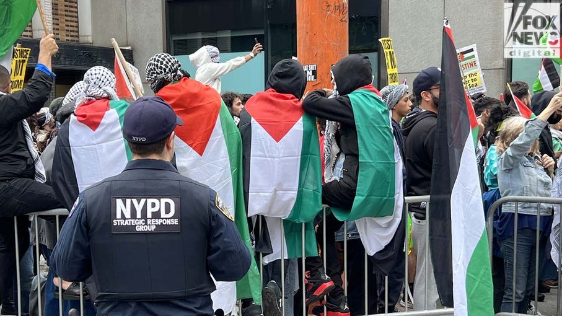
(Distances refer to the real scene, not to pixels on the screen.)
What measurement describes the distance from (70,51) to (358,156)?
482 inches

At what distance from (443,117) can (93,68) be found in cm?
251

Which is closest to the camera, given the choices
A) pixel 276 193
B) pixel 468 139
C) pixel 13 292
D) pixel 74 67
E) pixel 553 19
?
pixel 468 139

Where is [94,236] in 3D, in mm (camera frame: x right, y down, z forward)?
(-844, 355, 3217)

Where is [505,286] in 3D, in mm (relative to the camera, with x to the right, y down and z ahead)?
(1966, 1124, 6220)

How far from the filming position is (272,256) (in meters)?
5.47

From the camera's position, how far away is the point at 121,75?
18.4 ft

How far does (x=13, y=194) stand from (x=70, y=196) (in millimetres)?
635

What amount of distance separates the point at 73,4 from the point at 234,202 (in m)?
13.9

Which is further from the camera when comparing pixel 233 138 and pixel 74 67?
pixel 74 67

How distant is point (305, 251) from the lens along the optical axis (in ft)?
18.0

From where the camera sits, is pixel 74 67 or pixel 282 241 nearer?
pixel 282 241

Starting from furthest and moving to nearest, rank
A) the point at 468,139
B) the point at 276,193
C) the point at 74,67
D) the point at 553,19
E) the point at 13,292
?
the point at 74,67 > the point at 553,19 > the point at 13,292 > the point at 276,193 > the point at 468,139

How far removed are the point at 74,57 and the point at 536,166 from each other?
1239 centimetres

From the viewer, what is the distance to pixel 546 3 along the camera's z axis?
12.8 m

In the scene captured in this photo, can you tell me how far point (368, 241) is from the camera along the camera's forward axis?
552cm

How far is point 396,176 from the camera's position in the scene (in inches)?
211

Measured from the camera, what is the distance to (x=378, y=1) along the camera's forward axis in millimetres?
14287

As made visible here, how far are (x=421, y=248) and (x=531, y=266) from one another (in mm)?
1103

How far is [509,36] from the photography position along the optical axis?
1075 cm

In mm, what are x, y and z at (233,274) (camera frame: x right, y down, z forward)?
(-226, 550, 3366)

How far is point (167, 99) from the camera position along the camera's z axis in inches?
191

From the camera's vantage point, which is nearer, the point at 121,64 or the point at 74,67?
the point at 121,64
